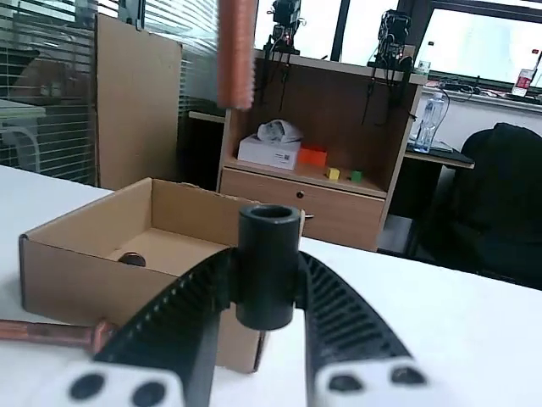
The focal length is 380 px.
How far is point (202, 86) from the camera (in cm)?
178.5
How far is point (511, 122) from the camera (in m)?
1.849
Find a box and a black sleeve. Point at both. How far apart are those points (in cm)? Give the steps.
Box: pixel (127, 229), depth ≈ 33.6 cm
Black sleeve: pixel (268, 264), depth ≈ 11.6 cm
Offset across the image ≈ 13.0 cm
Depth offset = 33.6 - 11.6 = 22.0 cm
Straight-line distance = √(offset across the image² + depth offset²) = √(13.0² + 22.0²) = 25.6 cm
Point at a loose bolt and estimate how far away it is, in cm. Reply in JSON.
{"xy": [51, 333], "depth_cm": 20.9}
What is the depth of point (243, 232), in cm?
11.9
